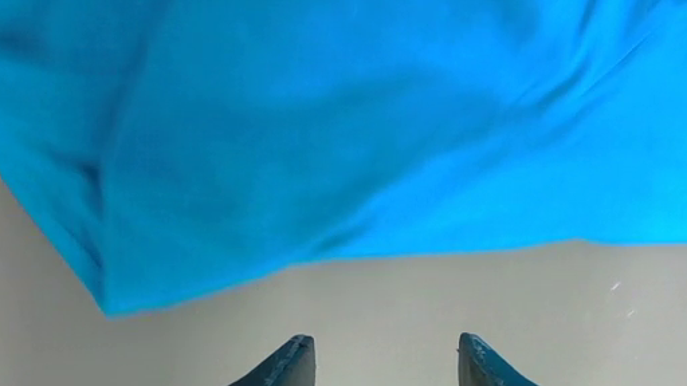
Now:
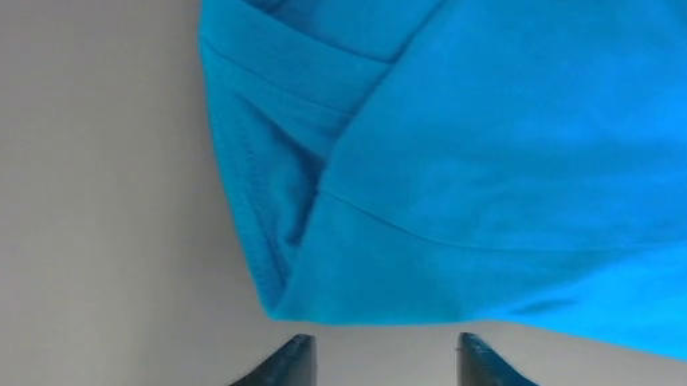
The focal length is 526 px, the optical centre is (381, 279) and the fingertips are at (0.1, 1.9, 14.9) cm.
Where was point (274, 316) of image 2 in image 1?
[109, 314]
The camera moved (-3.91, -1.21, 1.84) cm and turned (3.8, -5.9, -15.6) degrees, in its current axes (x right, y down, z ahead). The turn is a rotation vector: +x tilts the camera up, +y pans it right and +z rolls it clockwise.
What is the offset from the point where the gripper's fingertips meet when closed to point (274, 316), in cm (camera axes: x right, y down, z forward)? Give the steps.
Same point in image 1: (109, 314)
Lens distortion: small
Corrected for the turn = (109, 314) rotated by (-3.8, 5.9, 15.6) degrees = (169, 282)
Parallax in x = 169 - 274 = -105 px
Pixels from centre = 169 - 381 = -212 px
Depth = (focal length * move right - pixels from centre * move ahead) / parallax = (526 * (-3.91) - (-212) * 1.84) / (-105) = (-2056.66 - (-390.08)) / (-105) = -1666.58 / (-105) = 15.9 cm
Right of the camera = (x - centre x) * depth / focal length = (274 - 381) * 15.9 / 526 = -3.2 cm
Down from the camera = (y - centre y) * depth / focal length = (316 - 279) * 15.9 / 526 = 1.1 cm
From the fingertips = (right, down, depth) - fingertips = (-3.2, 1.1, 15.9) - (0.1, 1.9, 14.9) = (-3.3, -0.8, 1.0) cm
Is that point where the fingertips would close? maybe
